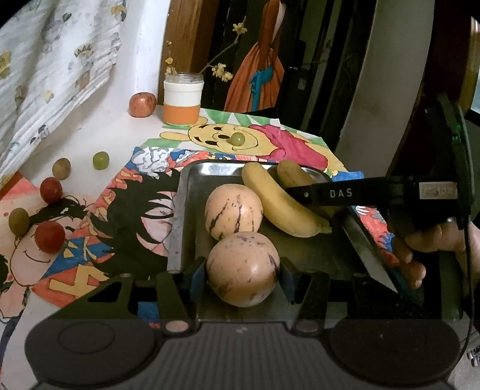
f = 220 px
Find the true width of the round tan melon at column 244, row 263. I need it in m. 0.046 m
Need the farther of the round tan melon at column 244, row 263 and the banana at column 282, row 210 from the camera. the banana
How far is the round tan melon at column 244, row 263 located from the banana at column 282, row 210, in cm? 9.4 cm
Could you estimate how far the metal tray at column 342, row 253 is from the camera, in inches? 8.2 in
